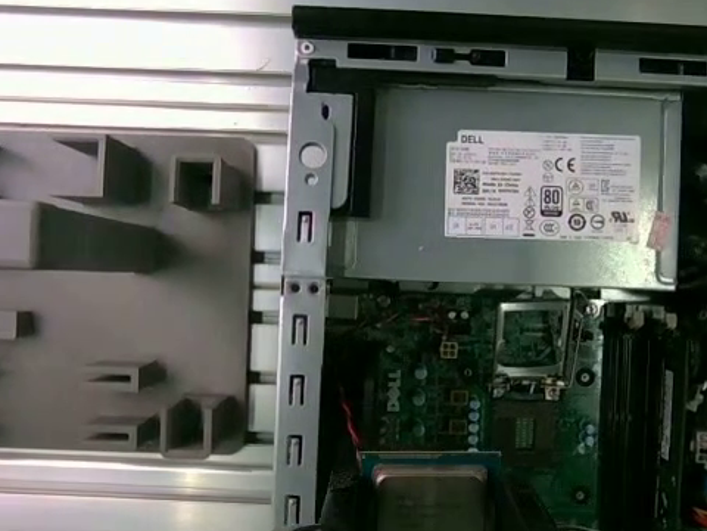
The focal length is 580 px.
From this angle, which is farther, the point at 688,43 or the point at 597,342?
the point at 597,342

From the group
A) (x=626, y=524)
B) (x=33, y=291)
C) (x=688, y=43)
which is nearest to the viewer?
(x=688, y=43)

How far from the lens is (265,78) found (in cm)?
39.7

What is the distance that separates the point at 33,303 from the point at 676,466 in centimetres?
41.4

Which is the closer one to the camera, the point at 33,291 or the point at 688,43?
the point at 688,43

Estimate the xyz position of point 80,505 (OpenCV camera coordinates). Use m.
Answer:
(-0.178, 0.157, 0.392)

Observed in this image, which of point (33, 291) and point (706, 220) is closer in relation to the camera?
point (706, 220)

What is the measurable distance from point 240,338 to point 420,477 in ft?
0.841

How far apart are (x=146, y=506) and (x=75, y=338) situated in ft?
0.391

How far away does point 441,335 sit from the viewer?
0.367 meters

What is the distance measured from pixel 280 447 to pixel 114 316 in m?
0.223

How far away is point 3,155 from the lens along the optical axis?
0.402 m

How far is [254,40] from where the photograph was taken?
398mm

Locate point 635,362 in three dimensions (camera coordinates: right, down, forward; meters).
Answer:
(0.178, 0.061, 0.354)

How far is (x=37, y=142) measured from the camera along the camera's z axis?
40.0cm

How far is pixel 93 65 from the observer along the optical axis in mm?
406

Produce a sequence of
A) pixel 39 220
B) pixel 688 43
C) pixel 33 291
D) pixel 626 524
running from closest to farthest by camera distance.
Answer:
pixel 688 43, pixel 39 220, pixel 626 524, pixel 33 291

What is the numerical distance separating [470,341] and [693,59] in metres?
0.207

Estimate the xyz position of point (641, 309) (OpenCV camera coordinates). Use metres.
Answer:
(0.185, 0.028, 0.360)

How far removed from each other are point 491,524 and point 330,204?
0.401 feet

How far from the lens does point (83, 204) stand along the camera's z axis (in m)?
0.391

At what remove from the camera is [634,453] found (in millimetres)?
354

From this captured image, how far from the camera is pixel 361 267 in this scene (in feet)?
0.754
